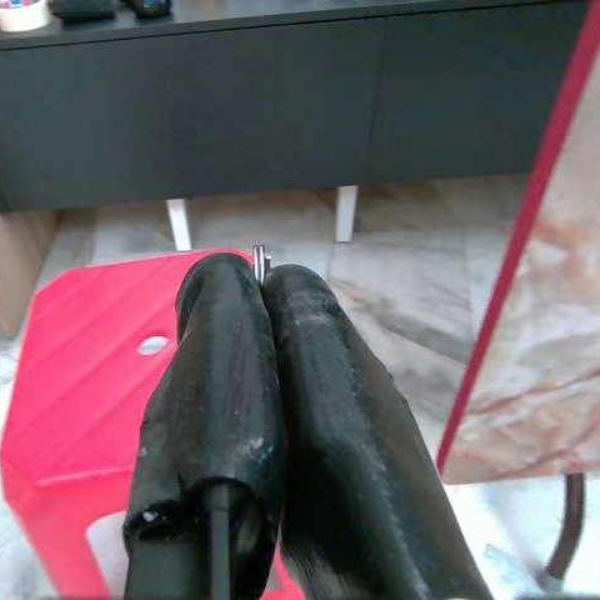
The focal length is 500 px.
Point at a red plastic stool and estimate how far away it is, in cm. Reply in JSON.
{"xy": [103, 389], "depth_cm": 44.5}
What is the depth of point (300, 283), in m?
0.083
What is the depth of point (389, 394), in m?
0.062
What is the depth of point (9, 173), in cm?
102.3
